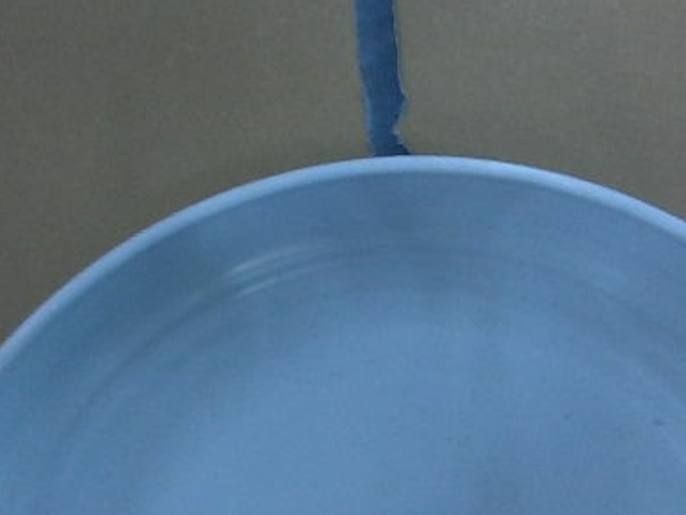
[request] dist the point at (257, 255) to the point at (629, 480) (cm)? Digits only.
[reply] 8.7
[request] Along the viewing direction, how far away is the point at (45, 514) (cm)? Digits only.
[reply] 16.0
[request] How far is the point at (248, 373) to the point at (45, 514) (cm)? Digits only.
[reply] 4.6
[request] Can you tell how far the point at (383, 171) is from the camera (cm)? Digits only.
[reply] 14.9
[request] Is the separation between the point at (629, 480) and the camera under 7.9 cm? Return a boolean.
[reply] false
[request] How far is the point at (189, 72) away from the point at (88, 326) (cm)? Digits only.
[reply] 6.3
